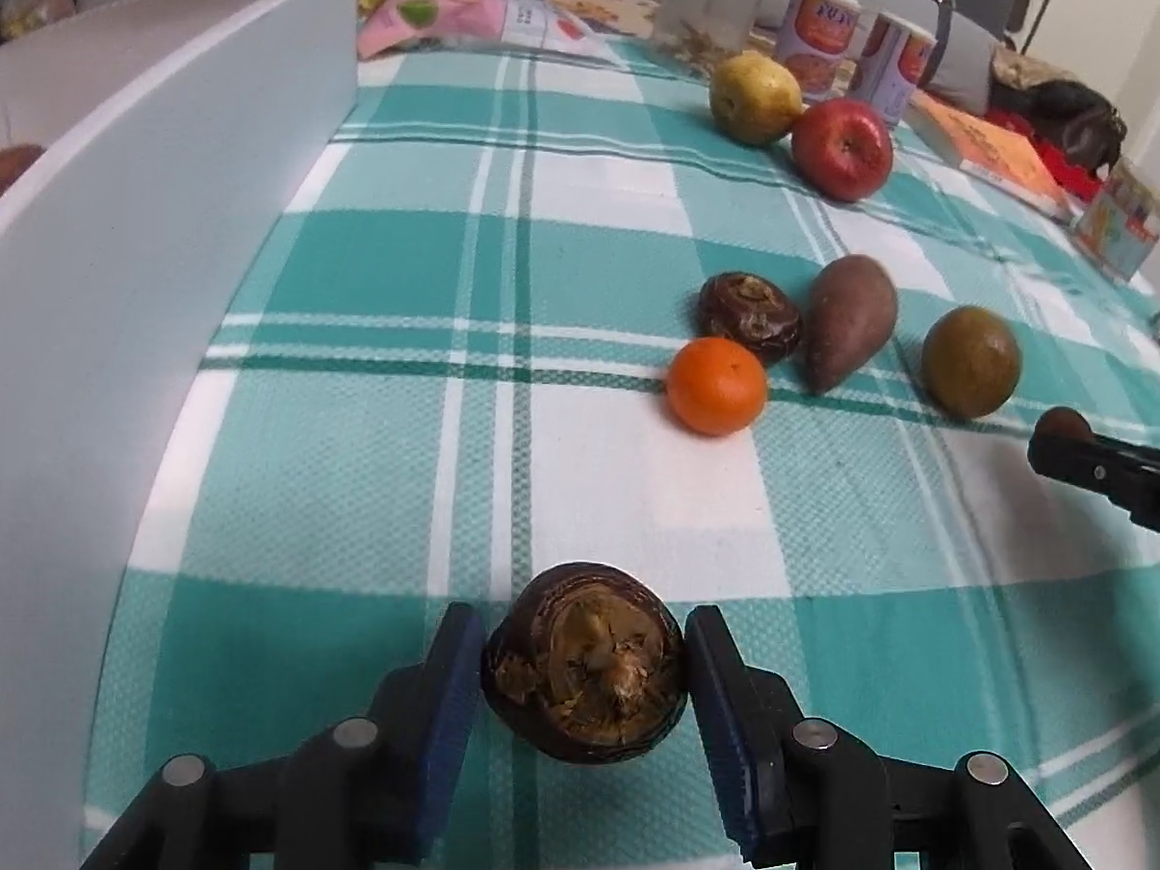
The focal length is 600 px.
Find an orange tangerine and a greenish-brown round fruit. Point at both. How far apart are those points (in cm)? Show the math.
Orange tangerine: at (715, 385), depth ~ 18.3 cm
Greenish-brown round fruit: at (971, 361), depth ~ 20.7 cm
Gap across the image ~ 12.2 cm
Depth gap = 20.7 - 18.3 = 2.4 cm
Straight-line distance = sqrt(gap across the image**2 + depth gap**2) = sqrt(12.2**2 + 2.4**2) = 12.4 cm
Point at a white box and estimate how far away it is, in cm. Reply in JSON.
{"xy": [107, 294], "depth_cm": 11.4}
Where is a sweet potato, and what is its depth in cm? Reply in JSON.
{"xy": [847, 319], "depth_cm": 20.9}
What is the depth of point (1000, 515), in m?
0.204
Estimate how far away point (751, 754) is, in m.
0.073
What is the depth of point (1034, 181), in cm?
47.7
